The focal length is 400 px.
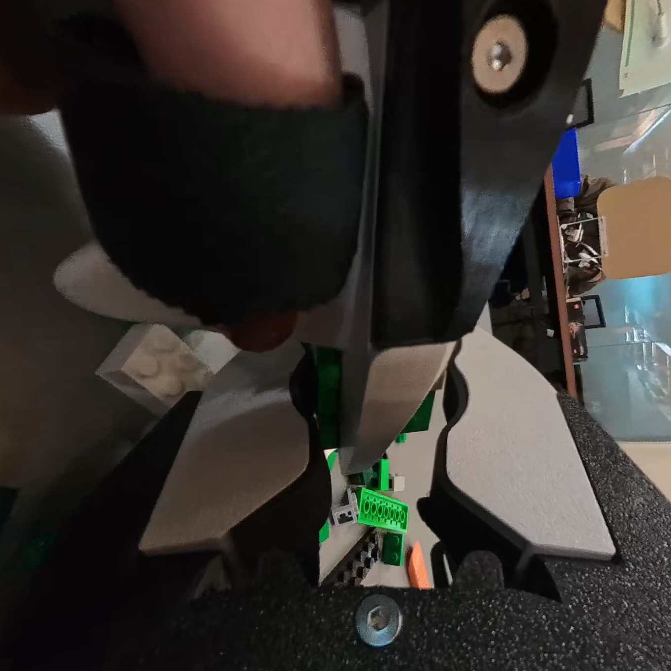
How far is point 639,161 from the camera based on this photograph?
9.682 ft

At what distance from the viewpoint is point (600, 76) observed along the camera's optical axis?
2.930 meters

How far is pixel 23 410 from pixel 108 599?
5.0 centimetres

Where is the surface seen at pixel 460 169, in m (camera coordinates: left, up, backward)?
(-0.013, 0.017, -0.040)

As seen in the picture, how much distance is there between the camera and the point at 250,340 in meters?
0.064

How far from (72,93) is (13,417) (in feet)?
0.245

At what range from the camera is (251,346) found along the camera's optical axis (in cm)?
6.6

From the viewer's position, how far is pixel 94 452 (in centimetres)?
9.9

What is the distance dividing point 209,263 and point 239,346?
0.078 ft

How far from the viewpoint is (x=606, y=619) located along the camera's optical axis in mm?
48

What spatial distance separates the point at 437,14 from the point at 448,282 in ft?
0.092

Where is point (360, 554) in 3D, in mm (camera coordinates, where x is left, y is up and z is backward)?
(-13, -104, -184)

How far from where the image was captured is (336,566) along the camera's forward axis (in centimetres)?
17.6

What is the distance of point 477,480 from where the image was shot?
68 millimetres

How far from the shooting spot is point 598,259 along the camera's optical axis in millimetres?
1448

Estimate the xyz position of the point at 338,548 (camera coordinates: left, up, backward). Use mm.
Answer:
(-2, -97, -178)

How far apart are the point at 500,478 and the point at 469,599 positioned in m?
0.025

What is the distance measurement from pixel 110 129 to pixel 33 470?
81 mm
